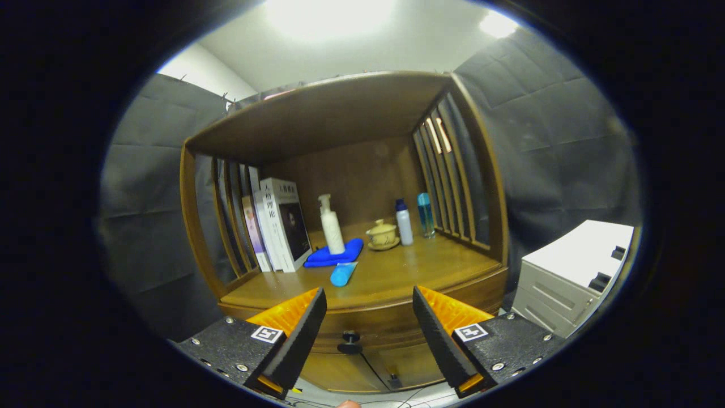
Q: From this vantage point, how far off is the dark cap seen at (x=401, y=205), in m? Roughly is fine. Number only.
A: 0.46
Q: Would you say the drawer seen at (x=367, y=323) is behind the folded blue cloth seen at (x=329, y=259), depth-wise, from the camera's view?
A: no
Q: the depth at the small beige lidded cup seen at (x=382, y=233), in m? Roughly is fine. Number only.
A: 0.46
Q: From where this photo was taken, how far away is the white pump bottle seen at (x=332, y=226), in m? Roughly is fine. Number only.
A: 0.47
